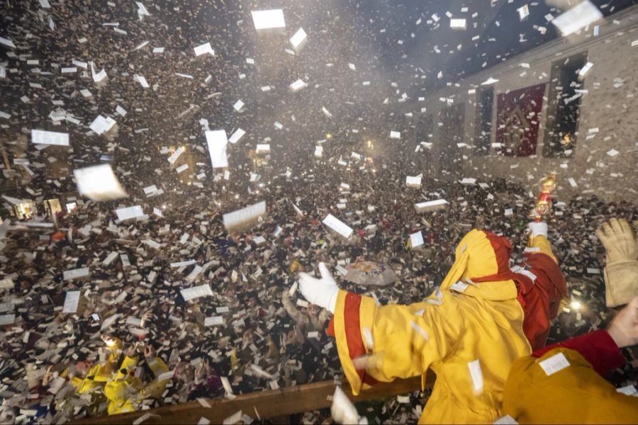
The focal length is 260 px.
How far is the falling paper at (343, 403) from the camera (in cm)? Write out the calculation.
Edge pixels: (335, 388), (359, 423)
Actual span ≈ 28.7 cm
Span in pixels = √((359 − 335)² + (423 − 388)²) = 42 px
Distance from the camera = focal length × actual span / span in pixels = 260 × 28.7 / 42 = 177.7 cm
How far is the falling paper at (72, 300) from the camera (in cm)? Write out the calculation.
Edge pixels: (73, 290), (69, 313)
Actual span ≈ 32.6 cm
Span in pixels = √((73 − 69)² + (313 − 290)²) = 23 px
Distance from the camera = focal length × actual span / span in pixels = 260 × 32.6 / 23 = 368.5 cm
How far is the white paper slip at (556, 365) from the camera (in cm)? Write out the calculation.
Edge pixels: (542, 369), (566, 357)
Actual span ≈ 12.4 cm
Span in pixels = √((566 − 542)² + (369 − 357)²) = 27 px
Distance from the camera = focal length × actual span / span in pixels = 260 × 12.4 / 27 = 119.4 cm
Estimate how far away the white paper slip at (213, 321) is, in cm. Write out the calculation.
Edge pixels: (203, 322), (225, 320)
Actual span ≈ 29.4 cm
Span in pixels = √((225 − 203)² + (322 − 320)²) = 22 px
Distance from the camera = focal length × actual span / span in pixels = 260 × 29.4 / 22 = 347.5 cm
